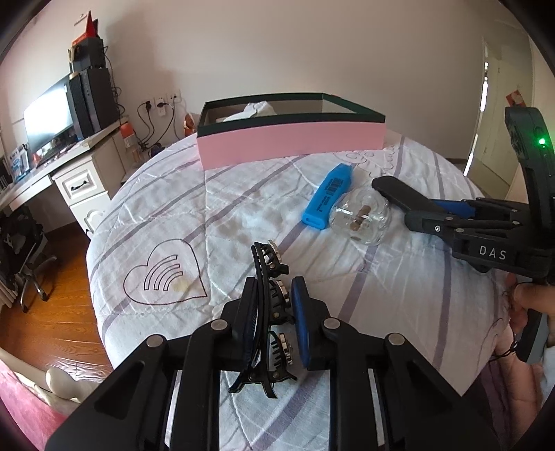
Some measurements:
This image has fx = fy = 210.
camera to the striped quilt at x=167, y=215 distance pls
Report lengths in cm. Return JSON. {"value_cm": 18.8}
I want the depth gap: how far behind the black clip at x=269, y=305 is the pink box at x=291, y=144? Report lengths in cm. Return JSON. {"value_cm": 16.3}
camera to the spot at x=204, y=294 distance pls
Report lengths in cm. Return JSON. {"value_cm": 12.6}
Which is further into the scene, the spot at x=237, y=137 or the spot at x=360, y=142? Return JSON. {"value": "spot at x=360, y=142"}
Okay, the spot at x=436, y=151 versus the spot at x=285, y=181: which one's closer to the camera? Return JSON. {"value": "spot at x=285, y=181"}
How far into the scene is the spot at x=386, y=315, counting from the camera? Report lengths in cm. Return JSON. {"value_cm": 10.7}
